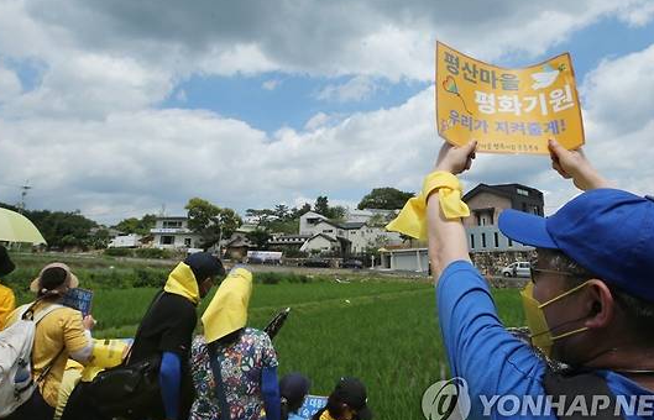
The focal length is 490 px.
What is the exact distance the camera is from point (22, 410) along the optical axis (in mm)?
3046

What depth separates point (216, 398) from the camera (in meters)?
2.69

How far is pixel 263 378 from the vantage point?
281cm

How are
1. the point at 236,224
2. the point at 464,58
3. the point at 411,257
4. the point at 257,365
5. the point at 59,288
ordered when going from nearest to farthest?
the point at 464,58 → the point at 257,365 → the point at 59,288 → the point at 411,257 → the point at 236,224

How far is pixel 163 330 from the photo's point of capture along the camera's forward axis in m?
2.97

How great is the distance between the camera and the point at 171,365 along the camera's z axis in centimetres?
290

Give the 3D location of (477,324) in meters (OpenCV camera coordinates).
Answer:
(0.30, 0.23, 1.01)

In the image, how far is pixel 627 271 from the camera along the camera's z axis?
960mm

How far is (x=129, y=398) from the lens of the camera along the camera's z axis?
2916 millimetres

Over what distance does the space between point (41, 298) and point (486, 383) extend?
3203 mm

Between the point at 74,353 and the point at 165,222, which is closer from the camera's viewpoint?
the point at 74,353

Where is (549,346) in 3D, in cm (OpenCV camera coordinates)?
(50, 30, 113)

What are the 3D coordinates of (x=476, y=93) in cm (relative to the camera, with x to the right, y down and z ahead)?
(64, -50, 211)

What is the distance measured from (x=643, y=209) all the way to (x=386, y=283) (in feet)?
95.6

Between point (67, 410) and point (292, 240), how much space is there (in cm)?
5988

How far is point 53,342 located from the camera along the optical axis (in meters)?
3.15

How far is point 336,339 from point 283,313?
5826mm

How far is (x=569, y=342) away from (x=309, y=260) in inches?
1902

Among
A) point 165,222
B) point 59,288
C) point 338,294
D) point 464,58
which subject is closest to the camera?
point 464,58

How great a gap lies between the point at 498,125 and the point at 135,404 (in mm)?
2541

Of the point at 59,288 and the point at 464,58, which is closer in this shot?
the point at 464,58

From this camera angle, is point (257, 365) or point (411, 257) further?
point (411, 257)

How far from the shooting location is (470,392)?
97 centimetres
